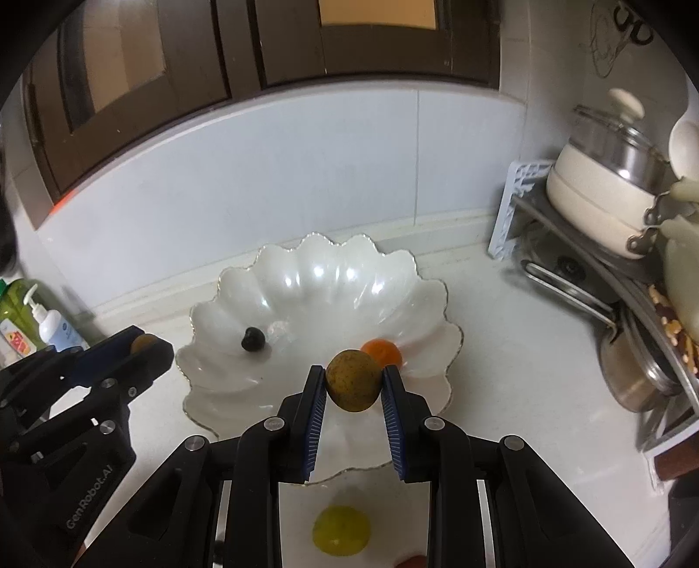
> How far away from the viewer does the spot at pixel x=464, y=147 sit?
30.3 cm.
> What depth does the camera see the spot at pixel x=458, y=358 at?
28.9 cm.
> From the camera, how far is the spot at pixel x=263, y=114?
22.5 cm.
